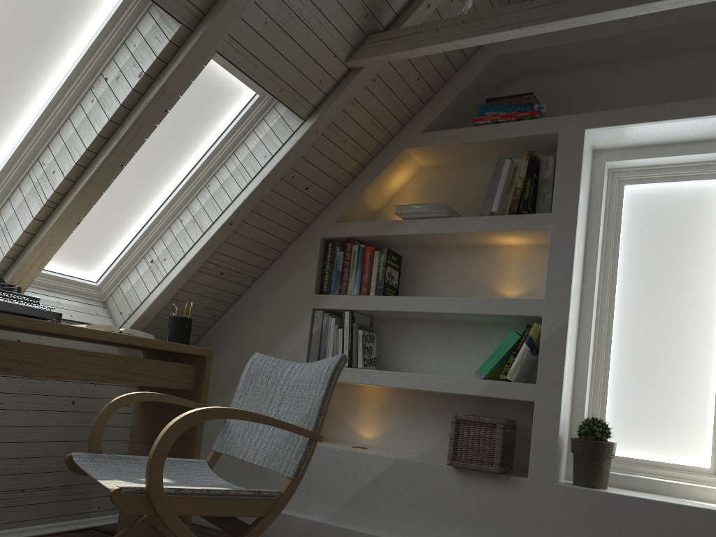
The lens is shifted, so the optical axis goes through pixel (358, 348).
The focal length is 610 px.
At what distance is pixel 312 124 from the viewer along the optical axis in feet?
7.63

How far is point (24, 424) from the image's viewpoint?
237 centimetres

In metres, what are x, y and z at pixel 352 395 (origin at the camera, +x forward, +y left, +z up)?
(2.89, 0.03, -0.22)

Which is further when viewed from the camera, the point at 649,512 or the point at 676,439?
the point at 676,439

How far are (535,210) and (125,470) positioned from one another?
1.79 m

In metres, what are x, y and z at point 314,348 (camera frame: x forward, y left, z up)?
(2.79, 0.20, 0.00)

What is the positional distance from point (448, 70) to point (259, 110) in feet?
2.66

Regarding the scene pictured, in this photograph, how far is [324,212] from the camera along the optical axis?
285 cm

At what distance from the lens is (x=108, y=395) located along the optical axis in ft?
8.85

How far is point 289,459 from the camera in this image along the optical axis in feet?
5.04

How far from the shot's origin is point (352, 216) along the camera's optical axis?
2861 millimetres

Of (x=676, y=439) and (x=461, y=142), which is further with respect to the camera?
(x=461, y=142)

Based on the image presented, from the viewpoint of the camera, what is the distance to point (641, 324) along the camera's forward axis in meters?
2.47

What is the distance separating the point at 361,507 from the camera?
2575mm

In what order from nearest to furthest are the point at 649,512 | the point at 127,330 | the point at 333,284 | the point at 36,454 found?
the point at 649,512 → the point at 127,330 → the point at 36,454 → the point at 333,284

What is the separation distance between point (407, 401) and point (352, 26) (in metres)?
1.50

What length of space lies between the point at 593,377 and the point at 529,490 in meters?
0.55

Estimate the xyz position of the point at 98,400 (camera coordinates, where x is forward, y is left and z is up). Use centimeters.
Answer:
(266, 112, -22)

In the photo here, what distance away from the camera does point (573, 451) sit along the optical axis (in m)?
2.24

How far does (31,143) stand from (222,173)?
0.72m

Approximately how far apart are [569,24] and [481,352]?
1.25 m

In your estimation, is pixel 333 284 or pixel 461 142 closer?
pixel 461 142

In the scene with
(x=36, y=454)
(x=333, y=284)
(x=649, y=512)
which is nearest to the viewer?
(x=649, y=512)
